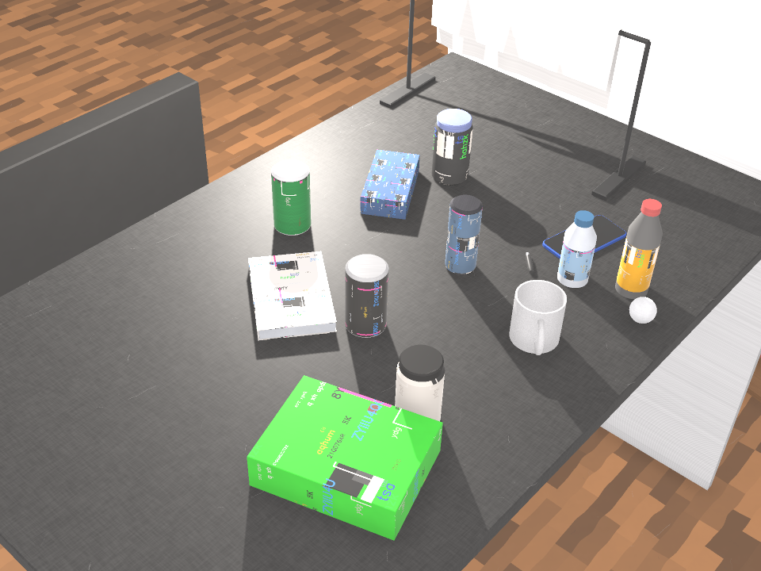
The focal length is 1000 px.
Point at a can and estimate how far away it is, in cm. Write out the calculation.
Position in the image: (291, 197)
Edges: (290, 159), (292, 234)
Size in the image = √((292 − 290)² + (234 − 159)²) = 75 px
Real size ≈ 13.2 cm
Distance from the camera = focal length × real size ÷ size in the image = 1000 × 13.2 ÷ 75 = 176.0 cm
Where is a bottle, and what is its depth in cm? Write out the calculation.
Position in the image: (640, 251)
Edges: (625, 244), (657, 252)
Size in the image = √((657 − 625)² + (252 − 244)²) = 33 px
Real size ≈ 5.2 cm
Distance from the camera = focal length × real size ÷ size in the image = 1000 × 5.2 ÷ 33 = 157.6 cm
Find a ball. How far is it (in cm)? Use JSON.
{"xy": [643, 310], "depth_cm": 158.1}
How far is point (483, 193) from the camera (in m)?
1.88
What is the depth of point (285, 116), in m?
3.72
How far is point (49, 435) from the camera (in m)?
1.40
